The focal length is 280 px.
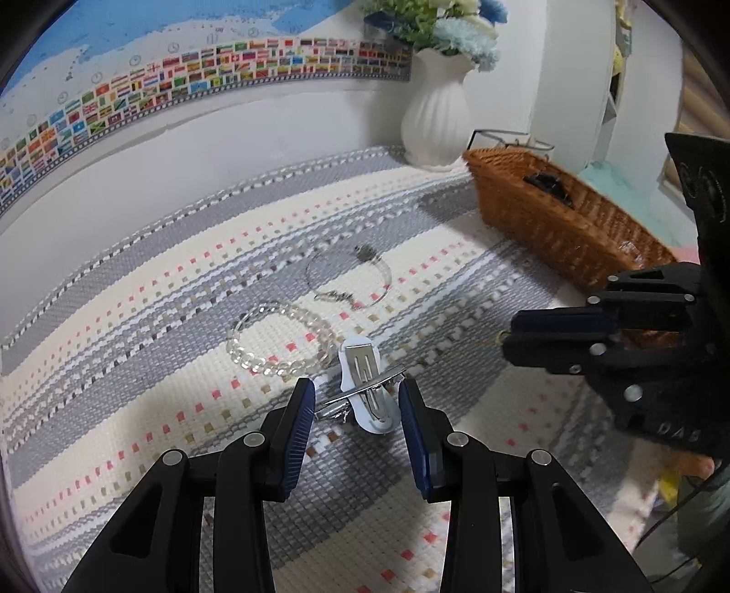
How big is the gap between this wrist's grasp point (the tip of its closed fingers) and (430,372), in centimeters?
4.5

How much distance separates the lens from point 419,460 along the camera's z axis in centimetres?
7.8

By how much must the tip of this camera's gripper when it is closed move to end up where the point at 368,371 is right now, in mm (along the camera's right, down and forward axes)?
(5, -5, 5)

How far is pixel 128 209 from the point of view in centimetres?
21.2

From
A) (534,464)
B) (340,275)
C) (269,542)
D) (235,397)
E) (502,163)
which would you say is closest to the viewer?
(534,464)

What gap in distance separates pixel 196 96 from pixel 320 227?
0.667ft

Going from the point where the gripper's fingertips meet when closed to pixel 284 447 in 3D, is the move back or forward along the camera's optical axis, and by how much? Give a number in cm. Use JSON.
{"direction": "back", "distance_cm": 5.5}

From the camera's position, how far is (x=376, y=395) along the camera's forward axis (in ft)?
0.425

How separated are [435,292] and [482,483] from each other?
148mm

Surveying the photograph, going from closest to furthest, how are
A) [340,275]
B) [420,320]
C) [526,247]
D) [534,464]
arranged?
[534,464] < [420,320] < [340,275] < [526,247]

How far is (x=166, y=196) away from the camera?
0.236 metres

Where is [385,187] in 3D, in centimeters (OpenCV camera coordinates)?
(3.0, -14.1, 29.8)

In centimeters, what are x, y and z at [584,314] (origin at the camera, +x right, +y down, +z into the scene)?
(10.2, 0.1, 9.7)

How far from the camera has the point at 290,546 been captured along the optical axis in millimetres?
90

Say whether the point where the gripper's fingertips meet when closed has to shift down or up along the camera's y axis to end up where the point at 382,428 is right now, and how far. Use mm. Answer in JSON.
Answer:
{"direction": "down", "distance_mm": 18}

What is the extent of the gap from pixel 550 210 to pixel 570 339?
12.8 centimetres

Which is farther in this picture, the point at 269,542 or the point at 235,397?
the point at 235,397

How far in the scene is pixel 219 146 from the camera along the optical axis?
243mm

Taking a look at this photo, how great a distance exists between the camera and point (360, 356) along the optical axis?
0.453 feet

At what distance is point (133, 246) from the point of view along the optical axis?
0.204 m

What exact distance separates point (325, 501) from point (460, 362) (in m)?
0.106

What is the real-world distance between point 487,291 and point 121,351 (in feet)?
0.898

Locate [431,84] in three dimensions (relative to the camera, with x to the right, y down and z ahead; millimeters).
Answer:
(91, -286, 259)

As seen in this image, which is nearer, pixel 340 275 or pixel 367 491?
pixel 367 491

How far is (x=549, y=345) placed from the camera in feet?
0.345

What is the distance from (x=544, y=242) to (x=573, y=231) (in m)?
0.040

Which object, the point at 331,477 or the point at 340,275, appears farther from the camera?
the point at 340,275
